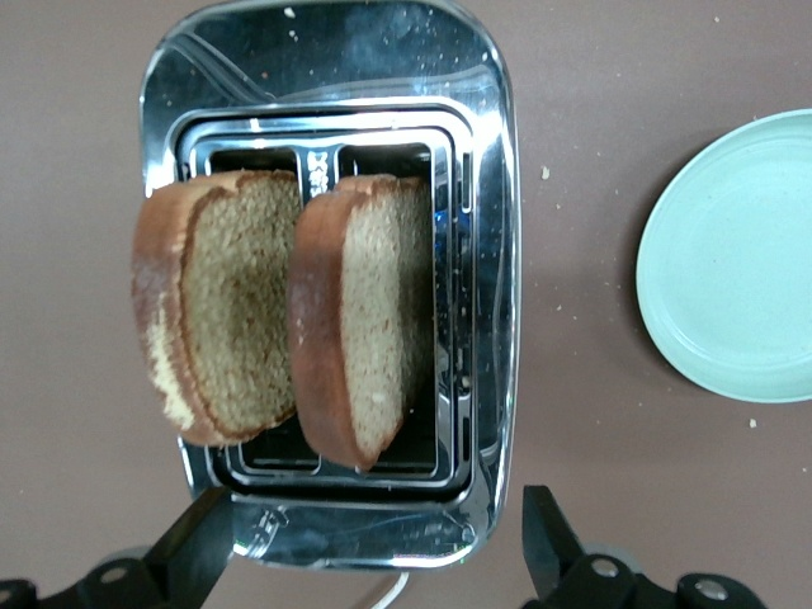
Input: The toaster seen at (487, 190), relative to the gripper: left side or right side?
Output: right
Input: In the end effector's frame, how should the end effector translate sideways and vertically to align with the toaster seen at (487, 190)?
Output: 40 mm to the right; 105 mm up
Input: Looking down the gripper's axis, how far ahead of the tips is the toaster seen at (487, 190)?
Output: 33 mm
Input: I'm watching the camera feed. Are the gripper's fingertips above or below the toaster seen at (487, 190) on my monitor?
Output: below
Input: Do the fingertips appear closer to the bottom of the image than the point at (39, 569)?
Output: no
